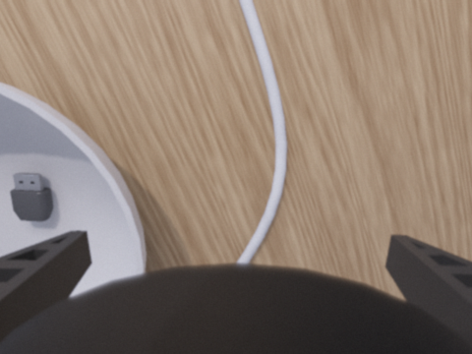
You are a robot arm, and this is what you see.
gripper lateral delta to point 447,46: right by 108 millimeters
gripper lateral delta to the plug: left by 115 millimeters
gripper lateral delta to point 358,60: right by 62 millimeters
gripper lateral delta to point 310,185: right by 41 millimeters
EE vertical move in image to aim at point 358,60: up
Vertical direction from the tool axis to point 447,46 in wrist view: up
